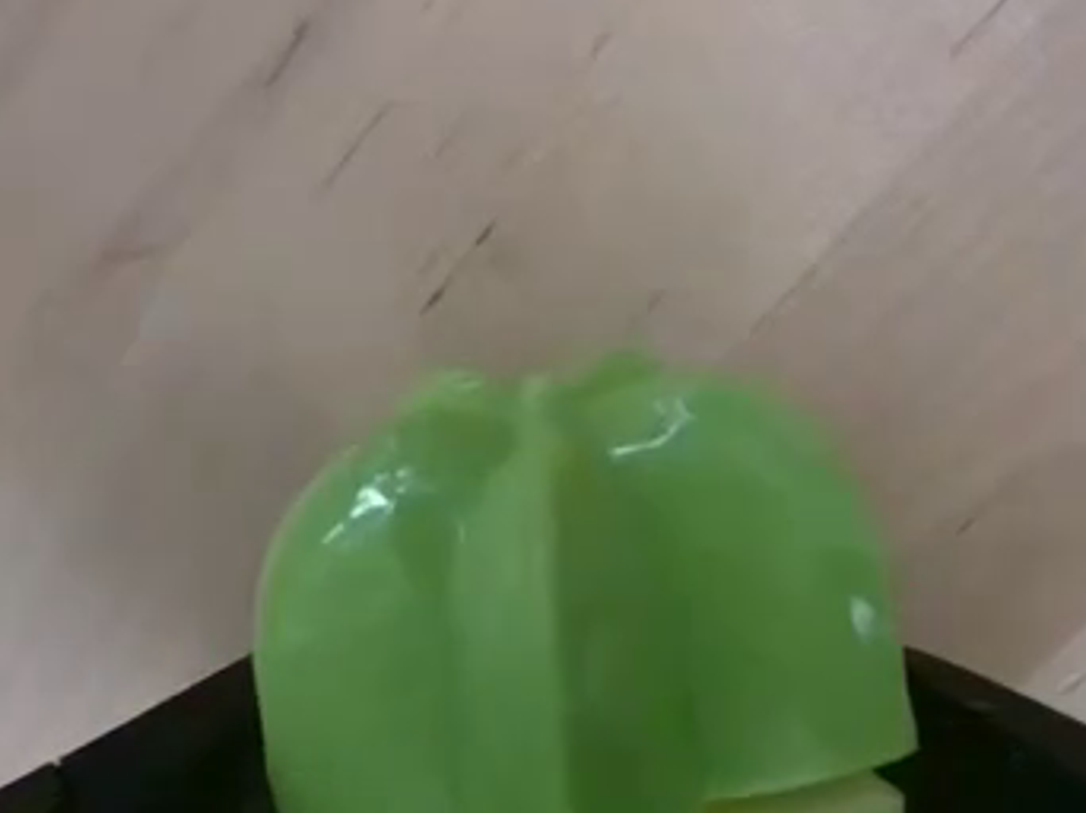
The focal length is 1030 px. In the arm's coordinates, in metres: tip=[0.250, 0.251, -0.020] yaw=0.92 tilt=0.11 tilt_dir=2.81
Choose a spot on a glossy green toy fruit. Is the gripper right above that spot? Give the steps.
Glossy green toy fruit: pixel (576, 712)
Going straight down, the gripper lands at: (600, 695)
Error right in the picture ≈ -0.003 m
Error up in the picture ≈ 0.014 m
Picture right, in the arm's axes = (cos(yaw), sin(yaw)) = (cos(0.92), sin(0.92)) = (0.606, 0.796)
Picture up, in the arm's axes = (-sin(yaw), cos(yaw)) = (-0.796, 0.606)
Move = error right * picture right + error up * picture up = -0.003 * (0.606, 0.796) + 0.014 * (-0.796, 0.606) = (-0.013, 0.006) m
Target = tip + move = (0.250, 0.251) + (-0.013, 0.006) = (0.237, 0.257) m
Length of the move = sqrt((-0.013)^2 + 0.006^2) = 0.014 m
Lined up (within 0.02 m)? 0.014 < 0.02, so yes
